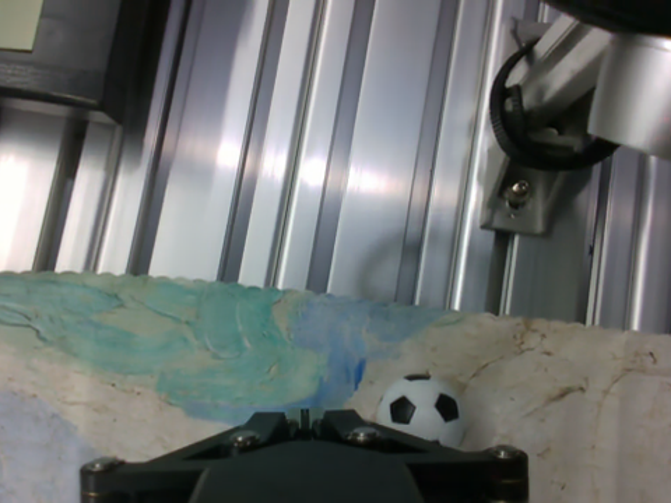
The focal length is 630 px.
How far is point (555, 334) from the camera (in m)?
0.276
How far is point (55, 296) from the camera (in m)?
0.269
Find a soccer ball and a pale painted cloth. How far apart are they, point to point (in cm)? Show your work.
Soccer ball: pixel (420, 410), depth ≈ 24.0 cm
Pale painted cloth: pixel (46, 377), depth ≈ 26.7 cm
Difference across the image ≈ 15.3 cm
Depth difference = 26.7 - 24.0 = 2.7 cm
Straight-line distance = √(difference across the image² + depth difference²) = √(15.3² + 2.7²) = 15.5 cm
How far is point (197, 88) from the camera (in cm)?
28.8
